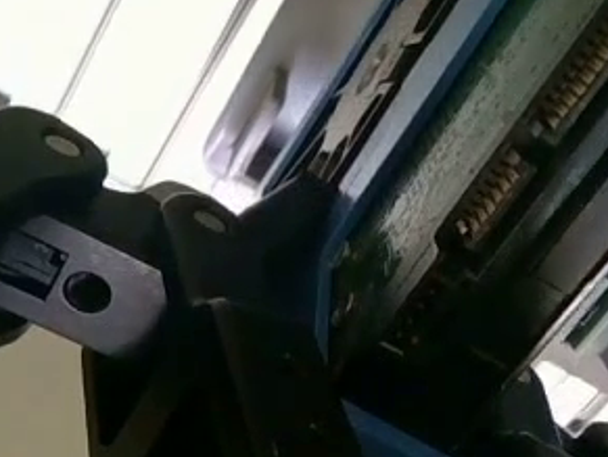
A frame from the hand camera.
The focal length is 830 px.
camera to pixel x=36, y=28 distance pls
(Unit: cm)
~30.7 cm
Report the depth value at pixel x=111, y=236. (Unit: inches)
~4.3 in
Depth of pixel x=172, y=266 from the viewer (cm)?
~10.6 cm
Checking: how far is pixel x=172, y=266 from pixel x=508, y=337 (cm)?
~4.7 cm
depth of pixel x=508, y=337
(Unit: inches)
~4.5 in
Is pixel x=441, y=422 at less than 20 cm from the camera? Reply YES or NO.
YES
